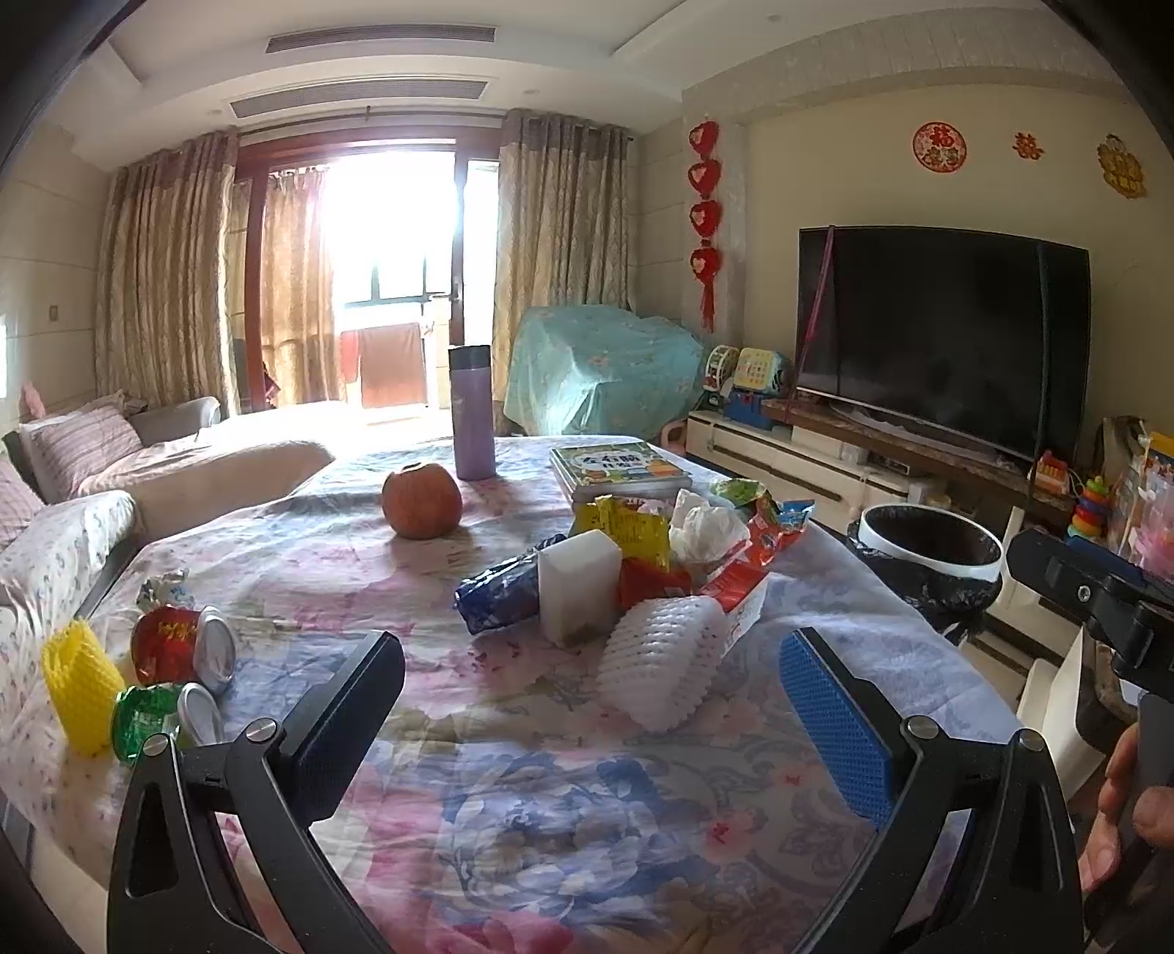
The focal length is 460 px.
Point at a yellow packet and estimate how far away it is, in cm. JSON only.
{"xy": [624, 525], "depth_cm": 38.6}
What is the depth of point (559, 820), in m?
0.222
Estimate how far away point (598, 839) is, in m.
0.210
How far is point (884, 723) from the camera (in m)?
0.067
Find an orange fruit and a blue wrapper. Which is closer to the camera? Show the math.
Orange fruit: at (423, 503), depth ≈ 54.1 cm
Blue wrapper: at (496, 602), depth ≈ 37.1 cm
Compare the depths: 37.1 < 54.1
Closer: blue wrapper
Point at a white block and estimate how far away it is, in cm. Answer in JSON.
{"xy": [580, 588], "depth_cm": 35.6}
